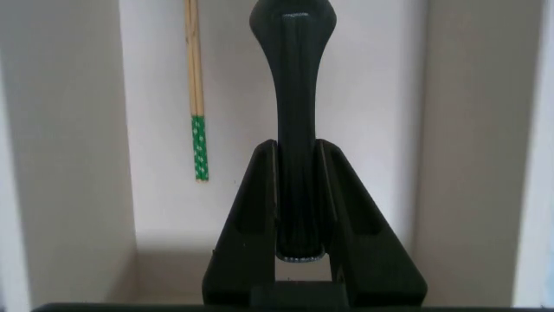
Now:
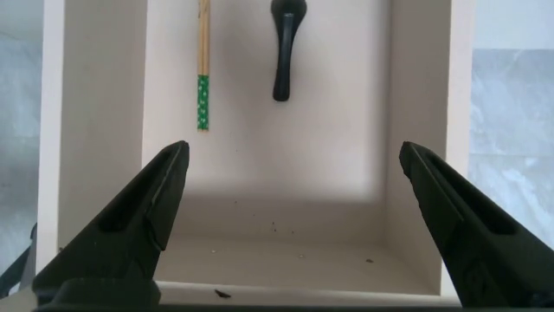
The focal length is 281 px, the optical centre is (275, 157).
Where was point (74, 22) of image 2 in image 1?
[19, 97]
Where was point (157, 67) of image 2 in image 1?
[141, 108]
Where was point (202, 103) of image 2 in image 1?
[199, 149]
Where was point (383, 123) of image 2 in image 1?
[413, 164]
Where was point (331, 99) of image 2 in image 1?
[352, 137]
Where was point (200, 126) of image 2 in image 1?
[199, 177]
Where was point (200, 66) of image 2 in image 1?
[193, 105]
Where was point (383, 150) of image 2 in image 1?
[413, 194]
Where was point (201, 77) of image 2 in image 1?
[195, 118]
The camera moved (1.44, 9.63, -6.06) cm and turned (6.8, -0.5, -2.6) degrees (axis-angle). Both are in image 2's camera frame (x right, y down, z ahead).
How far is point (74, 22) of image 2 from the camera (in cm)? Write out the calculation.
Same point in image 1: (19, 97)
Lens distortion: small
Without the rotation = (19, 97) rotated by (-6.8, 0.5, 2.6) degrees = (31, 120)
Parallax in y = 120 - 22 = 98 px
Pixels from centre = 120 - 157 = -37 px
Depth = (focal length * move down - pixels from centre * move ahead) / parallax = (281 * 9.63 - (-37) * (-6.06)) / 98 = (2706.03 - 224.22) / 98 = 2481.81 / 98 = 25.3 cm
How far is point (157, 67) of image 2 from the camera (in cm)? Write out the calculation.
Same point in image 1: (141, 108)
Lens distortion: small
Without the rotation = (141, 108) rotated by (-6.8, 0.5, 2.6) degrees = (147, 136)
Parallax in y = 136 - 67 = 69 px
Pixels from centre = 136 - 157 = -21 px
Depth = (focal length * move down - pixels from centre * move ahead) / parallax = (281 * 9.63 - (-21) * (-6.06)) / 69 = (2706.03 - 127.26) / 69 = 2578.77 / 69 = 37.4 cm
